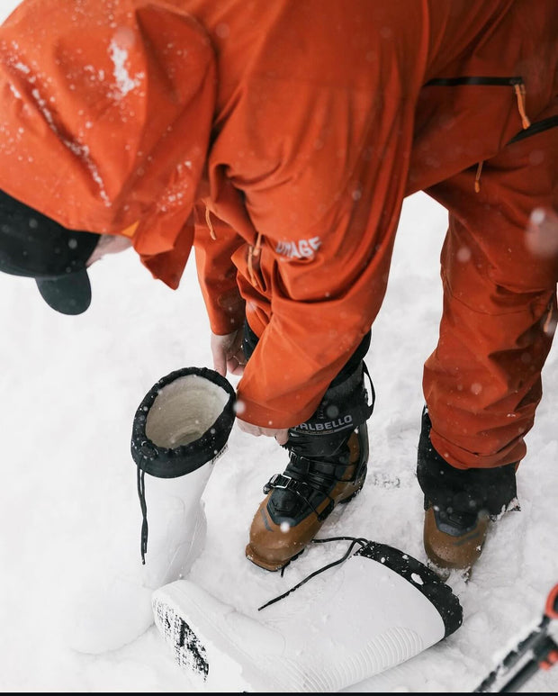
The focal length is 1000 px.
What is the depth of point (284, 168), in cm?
98.6
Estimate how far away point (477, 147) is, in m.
1.09
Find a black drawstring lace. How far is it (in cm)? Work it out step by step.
Position in the image: (324, 567)
Edge pixels: (258, 610), (361, 537)
Apparent size = √((361 − 258)² + (610 − 537)²) = 126 px
Real size ≈ 18.0 cm
Depth = focal length × real size ÷ apparent size = 1000 × 18.0 ÷ 126 = 142.9 cm
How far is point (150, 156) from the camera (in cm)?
94.1
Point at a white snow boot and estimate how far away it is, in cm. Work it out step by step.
Position in the image: (310, 626)
Edge pixels: (172, 647), (458, 601)
Apparent size = √((458 − 172)² + (647 − 601)²) = 290 px
Real size ≈ 36.7 cm
Depth = focal length × real size ÷ apparent size = 1000 × 36.7 ÷ 290 = 126.6 cm
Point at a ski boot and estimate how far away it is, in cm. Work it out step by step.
Position in the image: (314, 474)
Edge pixels: (262, 567), (366, 369)
Apparent size = √((366 − 262)² + (567 − 369)²) = 224 px
Real size ≈ 32.2 cm
Depth = focal length × real size ÷ apparent size = 1000 × 32.2 ÷ 224 = 143.8 cm
